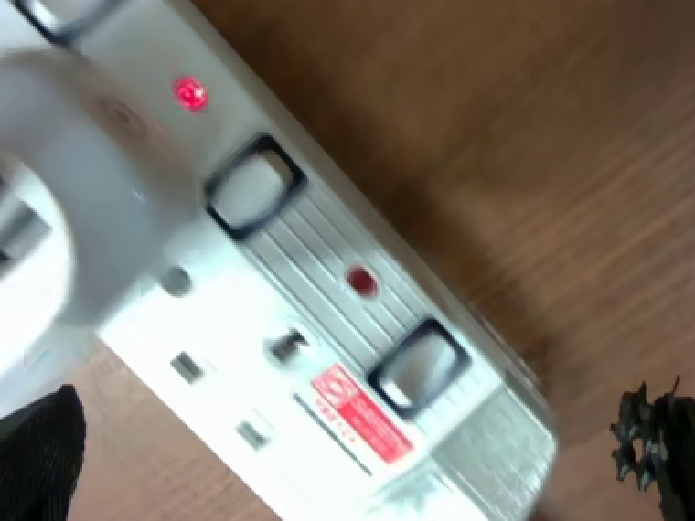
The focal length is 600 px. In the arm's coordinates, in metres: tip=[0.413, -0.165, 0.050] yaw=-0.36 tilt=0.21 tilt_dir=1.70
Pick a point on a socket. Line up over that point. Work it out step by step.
Socket: pixel (249, 191)
Where the gripper would land: (386, 325)
Error right in the image ≈ -0.030 m
Error up in the image ≈ 0.029 m
Image right, in the arm's axes = (cos(yaw), sin(yaw)) = (cos(-0.36), sin(-0.36)) = (0.936, -0.352)
Image up, in the arm's axes = (-sin(yaw), cos(yaw)) = (0.352, 0.936)
Move = error right × image right + error up × image up = -0.030 × (0.936, -0.352) + 0.029 × (0.352, 0.936) = (-0.018, 0.038) m
Goal = tip + move = (0.413, -0.165) + (-0.018, 0.038) = (0.395, -0.127) m
Length of the move = √((-0.018)² + 0.038²) = 0.042 m
Lined up already (within 0.02 m)? 0.042 ≥ 0.02, so no
